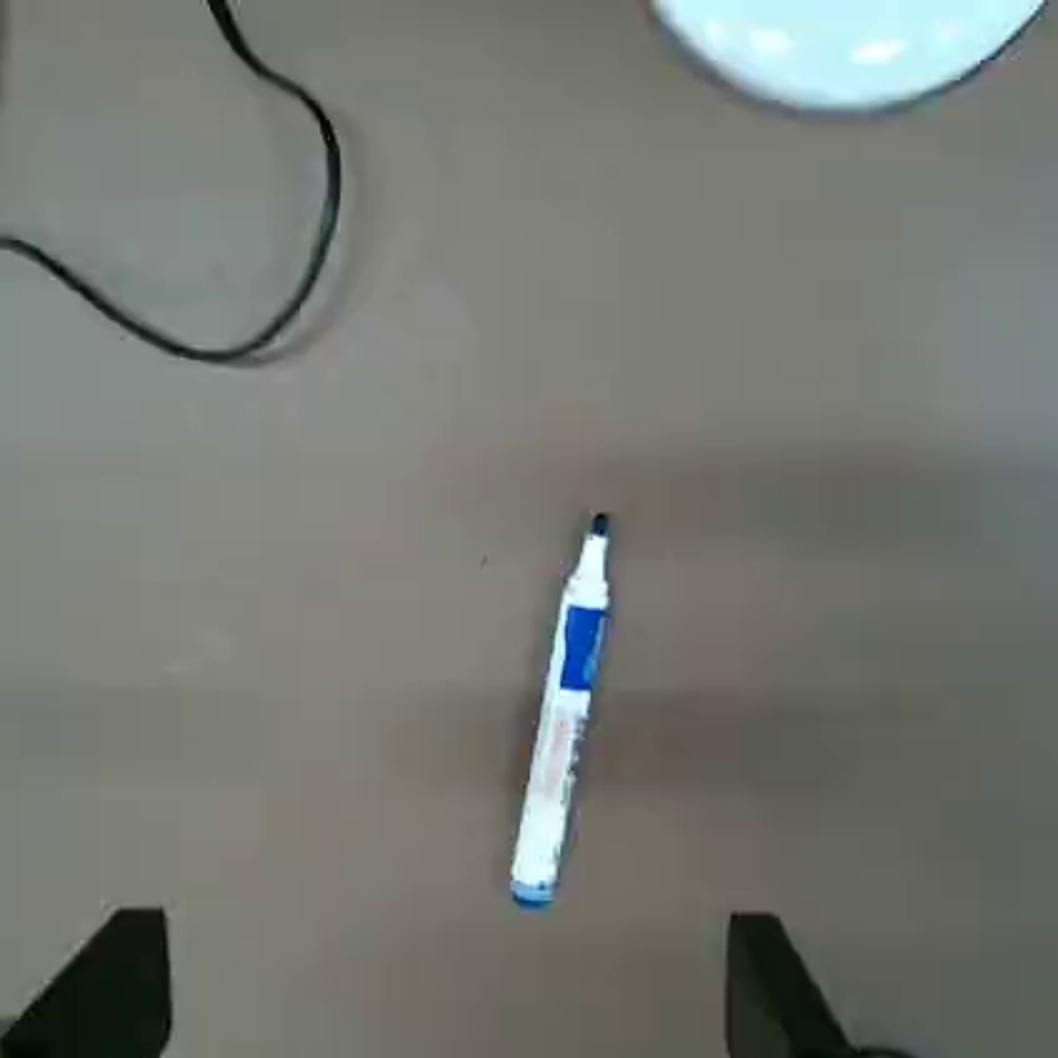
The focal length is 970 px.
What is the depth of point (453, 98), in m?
0.29
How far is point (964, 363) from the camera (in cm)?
30.6
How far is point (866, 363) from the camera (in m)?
0.31
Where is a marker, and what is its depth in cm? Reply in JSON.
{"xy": [586, 601], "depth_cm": 31.6}
